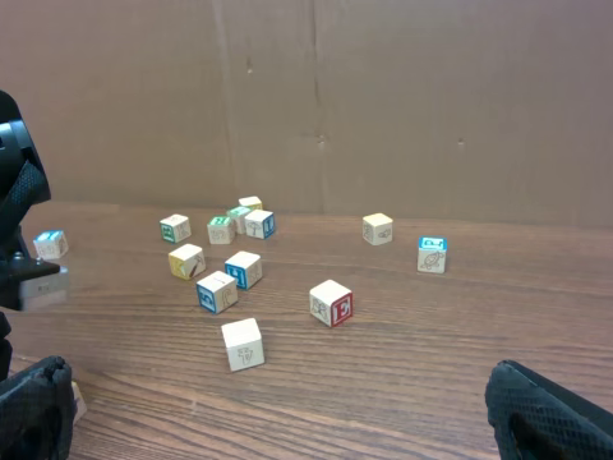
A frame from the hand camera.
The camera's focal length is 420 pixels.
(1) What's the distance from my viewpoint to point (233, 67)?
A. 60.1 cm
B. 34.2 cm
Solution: A
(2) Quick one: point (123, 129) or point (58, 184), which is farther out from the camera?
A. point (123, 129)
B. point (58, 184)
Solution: B
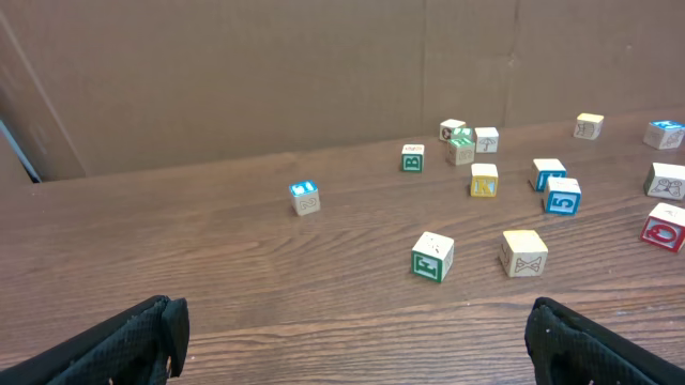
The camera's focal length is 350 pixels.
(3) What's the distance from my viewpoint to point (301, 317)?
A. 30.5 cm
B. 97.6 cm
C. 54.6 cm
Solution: A
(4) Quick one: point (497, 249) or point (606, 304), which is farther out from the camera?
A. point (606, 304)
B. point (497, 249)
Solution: B
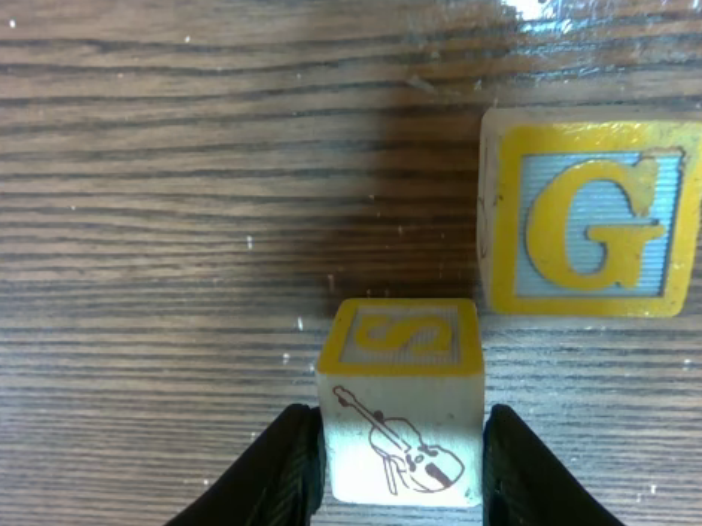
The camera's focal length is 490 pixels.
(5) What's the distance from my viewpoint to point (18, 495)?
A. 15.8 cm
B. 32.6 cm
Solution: A
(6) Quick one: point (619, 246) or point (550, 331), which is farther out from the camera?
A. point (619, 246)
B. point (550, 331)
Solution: B
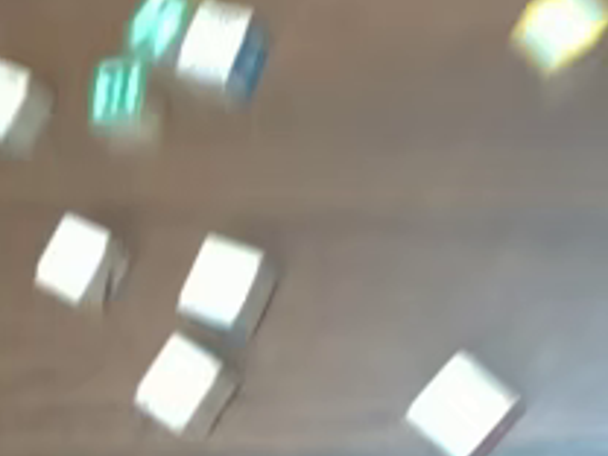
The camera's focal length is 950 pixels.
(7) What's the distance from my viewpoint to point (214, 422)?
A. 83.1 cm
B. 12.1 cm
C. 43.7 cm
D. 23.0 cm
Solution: C
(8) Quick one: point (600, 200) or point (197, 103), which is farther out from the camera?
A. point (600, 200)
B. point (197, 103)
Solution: B
